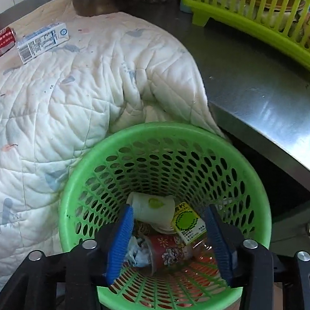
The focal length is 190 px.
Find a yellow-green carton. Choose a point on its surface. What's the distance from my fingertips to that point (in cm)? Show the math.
Where the fingertips would meet: at (169, 213), depth ≈ 12.9 cm
Yellow-green carton: at (187, 223), depth ≈ 34.0 cm
Ahead = object depth - fingertip depth = 34.0 - 12.9 = 21.1 cm
Right of the fingertips ≈ 3.7 cm
Down from the fingertips ≈ 7.9 cm
Straight-line distance = √(ahead² + right² + down²) = √(21.1² + 3.7² + 7.9²) = 22.8 cm
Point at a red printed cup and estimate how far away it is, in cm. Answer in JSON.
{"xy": [166, 252], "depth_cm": 32.6}
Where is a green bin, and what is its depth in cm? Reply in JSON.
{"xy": [75, 173], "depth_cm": 22.9}
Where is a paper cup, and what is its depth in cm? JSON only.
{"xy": [151, 205], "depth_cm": 35.9}
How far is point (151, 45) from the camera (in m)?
0.260
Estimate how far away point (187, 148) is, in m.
0.299
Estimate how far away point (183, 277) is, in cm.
30.9
